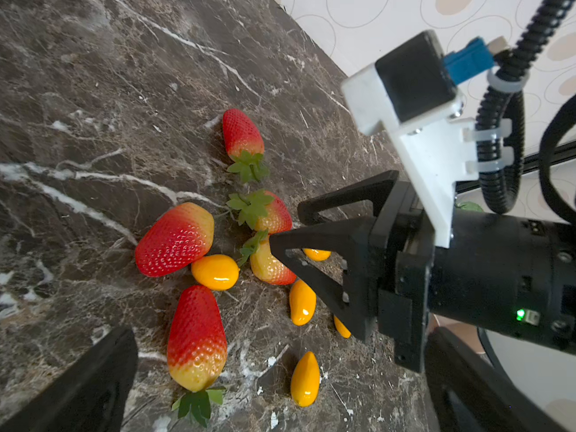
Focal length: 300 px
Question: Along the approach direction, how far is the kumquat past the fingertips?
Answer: 9.3 cm

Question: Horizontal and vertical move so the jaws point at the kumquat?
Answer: right: 2.3 cm / down: 17.3 cm

